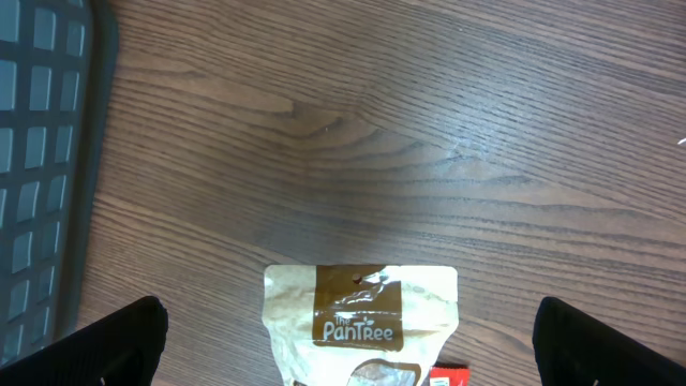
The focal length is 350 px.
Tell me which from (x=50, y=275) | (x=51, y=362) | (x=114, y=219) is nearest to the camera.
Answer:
(x=51, y=362)

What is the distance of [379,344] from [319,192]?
126 mm

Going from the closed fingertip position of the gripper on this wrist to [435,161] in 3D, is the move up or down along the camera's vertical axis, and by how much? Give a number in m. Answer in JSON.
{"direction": "up", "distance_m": 0.059}

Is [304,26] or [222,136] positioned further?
[222,136]

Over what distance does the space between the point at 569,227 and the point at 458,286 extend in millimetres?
95

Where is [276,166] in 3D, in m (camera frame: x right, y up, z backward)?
(-0.055, 0.022, -0.279)

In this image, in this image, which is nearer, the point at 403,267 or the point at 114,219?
the point at 403,267

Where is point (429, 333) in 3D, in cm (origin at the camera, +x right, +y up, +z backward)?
(6.6, -10.8, -26.9)

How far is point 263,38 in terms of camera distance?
0.26 m

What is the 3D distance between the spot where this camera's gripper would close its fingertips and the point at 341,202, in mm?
185

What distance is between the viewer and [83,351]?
2.65 inches

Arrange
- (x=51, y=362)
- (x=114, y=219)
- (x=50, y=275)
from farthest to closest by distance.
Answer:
(x=114, y=219) → (x=50, y=275) → (x=51, y=362)

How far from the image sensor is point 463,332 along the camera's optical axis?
0.29 m

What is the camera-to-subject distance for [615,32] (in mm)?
238

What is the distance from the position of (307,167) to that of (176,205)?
0.12 m

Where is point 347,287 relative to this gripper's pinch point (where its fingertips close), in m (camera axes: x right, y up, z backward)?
(0.004, -0.042, -0.184)

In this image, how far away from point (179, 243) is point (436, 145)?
229mm

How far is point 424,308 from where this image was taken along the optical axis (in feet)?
0.90

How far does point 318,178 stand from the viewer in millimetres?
277

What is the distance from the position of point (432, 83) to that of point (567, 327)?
213 mm

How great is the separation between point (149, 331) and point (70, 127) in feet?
0.72

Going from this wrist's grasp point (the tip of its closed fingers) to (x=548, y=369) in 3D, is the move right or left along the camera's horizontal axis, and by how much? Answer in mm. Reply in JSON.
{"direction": "right", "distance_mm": 49}

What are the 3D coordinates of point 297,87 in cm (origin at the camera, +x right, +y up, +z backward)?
(-3.6, 8.1, -26.6)

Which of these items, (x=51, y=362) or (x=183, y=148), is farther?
(x=183, y=148)

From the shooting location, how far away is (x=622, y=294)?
26.8 cm

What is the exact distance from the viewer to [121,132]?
0.941 ft

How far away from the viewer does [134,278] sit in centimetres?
31.0
